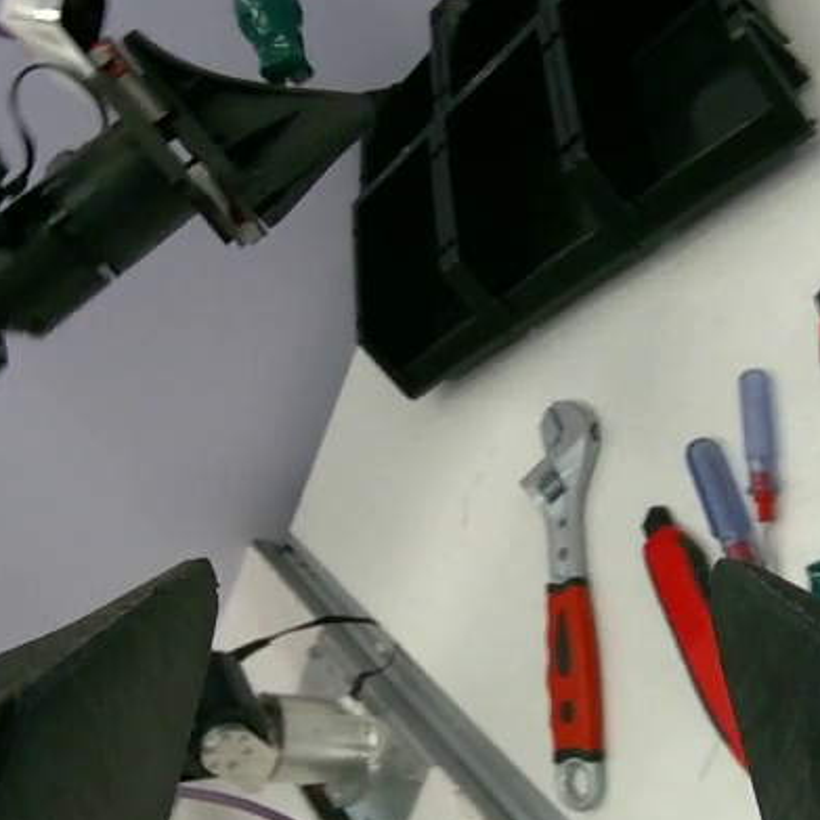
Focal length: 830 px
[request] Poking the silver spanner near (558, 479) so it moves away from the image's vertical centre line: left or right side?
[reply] left
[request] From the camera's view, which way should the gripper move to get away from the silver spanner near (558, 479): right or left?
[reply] left
